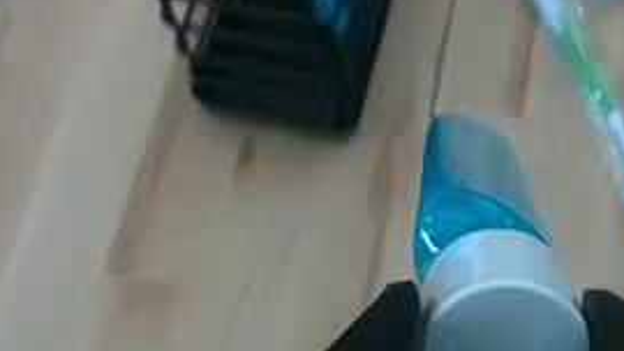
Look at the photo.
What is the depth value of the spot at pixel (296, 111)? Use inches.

15.0 inches

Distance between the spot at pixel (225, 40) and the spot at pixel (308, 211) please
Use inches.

3.8 inches

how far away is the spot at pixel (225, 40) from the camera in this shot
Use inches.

15.3 inches

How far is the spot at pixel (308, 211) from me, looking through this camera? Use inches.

14.7 inches

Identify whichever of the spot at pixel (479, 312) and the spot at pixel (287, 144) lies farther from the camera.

the spot at pixel (287, 144)

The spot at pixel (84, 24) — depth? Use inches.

16.9 inches

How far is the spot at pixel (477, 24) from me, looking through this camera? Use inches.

16.1 inches

